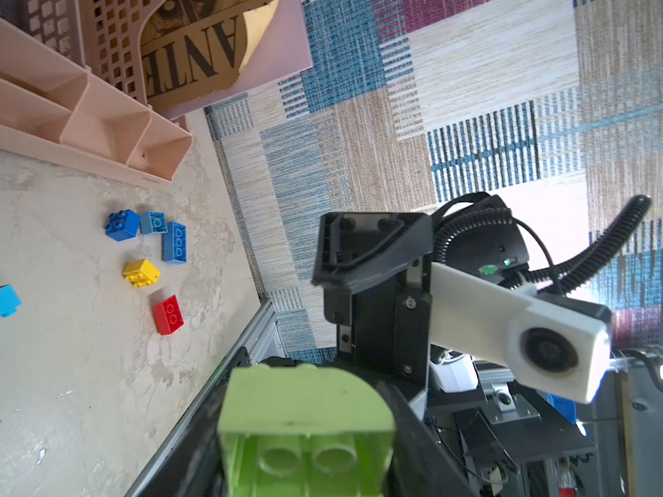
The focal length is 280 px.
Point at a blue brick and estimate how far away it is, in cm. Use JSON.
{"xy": [175, 237], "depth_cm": 46.3}
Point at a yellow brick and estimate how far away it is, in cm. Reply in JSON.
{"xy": [139, 273], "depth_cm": 37.7}
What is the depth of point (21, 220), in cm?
28.4
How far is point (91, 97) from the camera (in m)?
0.307
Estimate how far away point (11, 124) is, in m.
0.274
